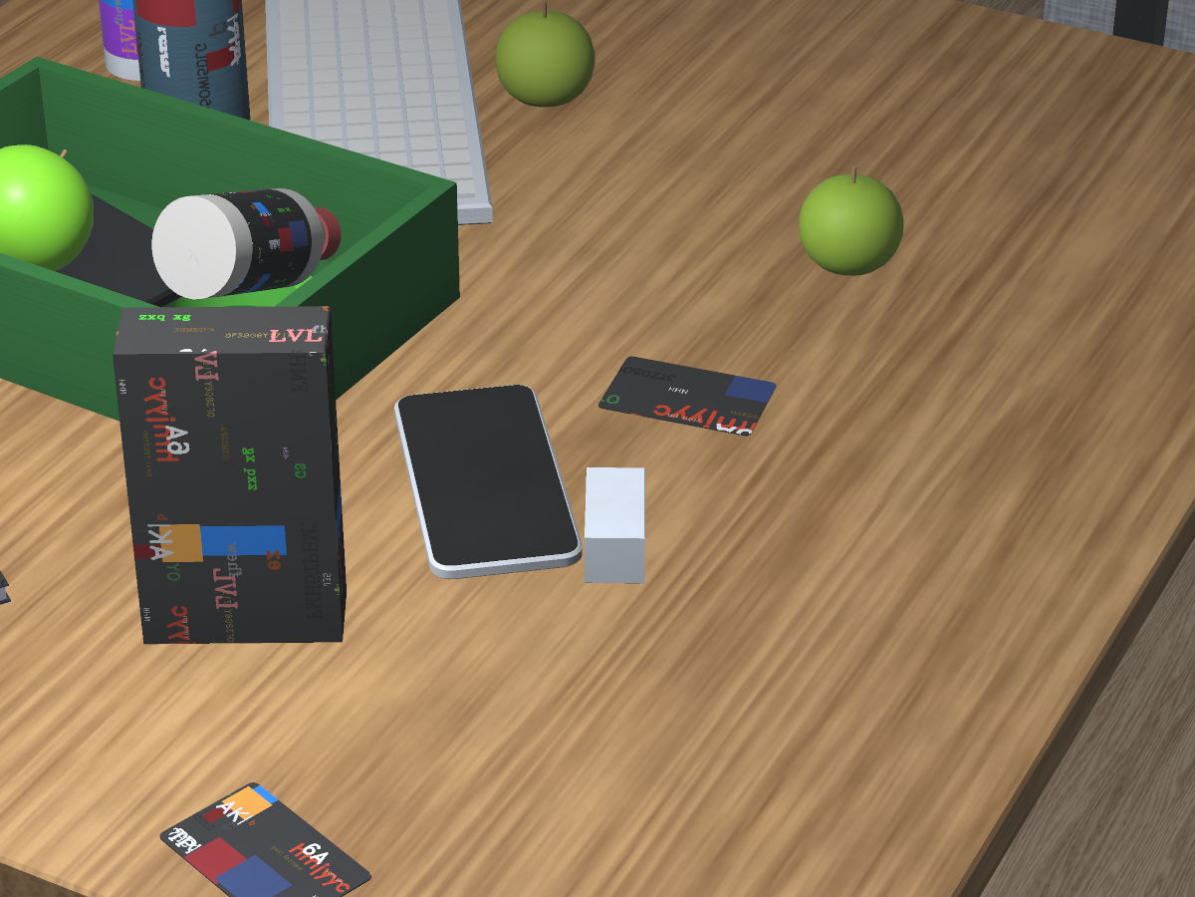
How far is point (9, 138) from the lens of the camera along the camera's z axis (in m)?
1.749

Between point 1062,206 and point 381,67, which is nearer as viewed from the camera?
point 1062,206

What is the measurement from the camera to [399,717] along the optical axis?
1.373 meters

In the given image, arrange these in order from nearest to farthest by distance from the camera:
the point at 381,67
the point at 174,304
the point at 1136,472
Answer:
the point at 1136,472 → the point at 174,304 → the point at 381,67

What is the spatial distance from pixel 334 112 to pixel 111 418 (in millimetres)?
332

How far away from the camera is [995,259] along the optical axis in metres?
1.718

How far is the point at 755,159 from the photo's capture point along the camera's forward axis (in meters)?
1.816

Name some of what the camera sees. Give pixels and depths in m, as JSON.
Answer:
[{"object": "bottle", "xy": [241, 242], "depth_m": 1.555}]

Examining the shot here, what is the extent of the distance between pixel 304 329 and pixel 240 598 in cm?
14.5

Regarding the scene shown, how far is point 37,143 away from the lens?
1774mm

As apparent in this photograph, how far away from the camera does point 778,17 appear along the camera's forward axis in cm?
197.9

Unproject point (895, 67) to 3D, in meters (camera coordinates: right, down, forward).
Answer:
(0.195, -0.248, 1.919)

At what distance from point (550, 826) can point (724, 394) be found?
360 millimetres

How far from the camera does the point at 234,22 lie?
179.4cm

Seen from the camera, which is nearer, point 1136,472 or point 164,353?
point 164,353

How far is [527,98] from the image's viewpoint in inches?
72.87

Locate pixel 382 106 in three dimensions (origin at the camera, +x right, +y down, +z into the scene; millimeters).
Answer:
(-134, -214, 1837)

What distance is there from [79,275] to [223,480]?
0.316 meters
